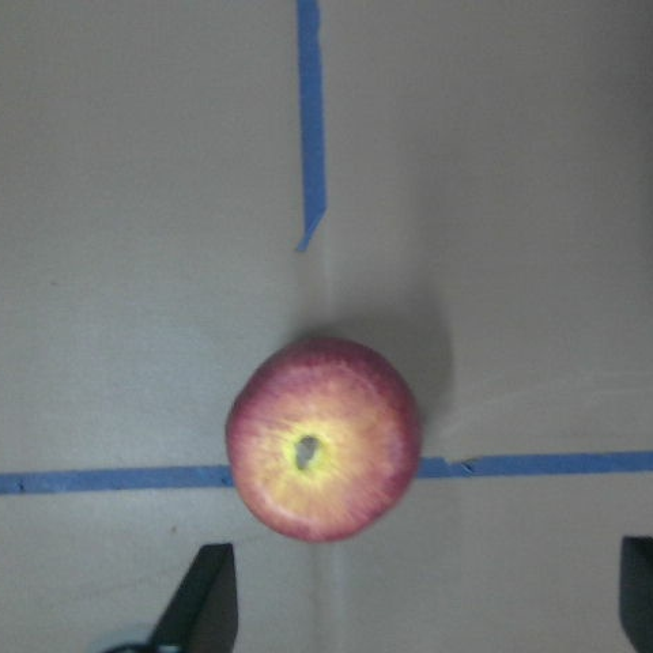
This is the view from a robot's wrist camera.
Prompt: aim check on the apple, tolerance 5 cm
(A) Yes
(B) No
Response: A

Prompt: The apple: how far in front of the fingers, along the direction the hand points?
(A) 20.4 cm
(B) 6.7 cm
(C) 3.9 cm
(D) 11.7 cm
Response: B

